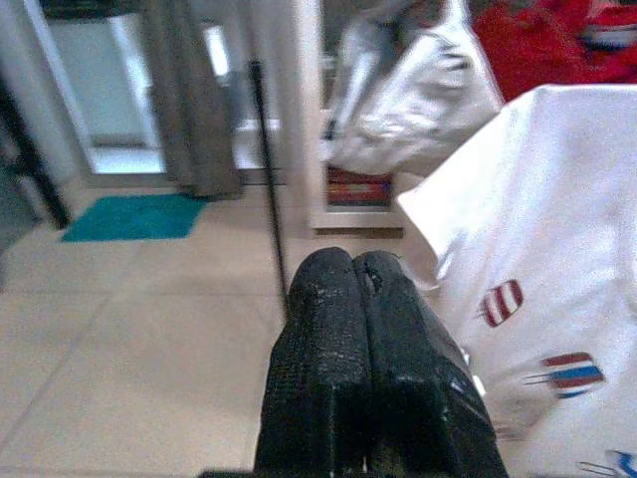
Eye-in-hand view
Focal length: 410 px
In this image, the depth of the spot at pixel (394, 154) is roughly 648 mm.
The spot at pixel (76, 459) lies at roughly 829 mm from the camera.
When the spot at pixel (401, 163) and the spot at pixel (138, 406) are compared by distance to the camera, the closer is the spot at pixel (401, 163).
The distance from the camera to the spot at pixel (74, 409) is 916 mm.
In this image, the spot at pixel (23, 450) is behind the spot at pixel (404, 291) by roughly 774 mm.
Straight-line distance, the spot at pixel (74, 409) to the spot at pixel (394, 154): 900 mm.
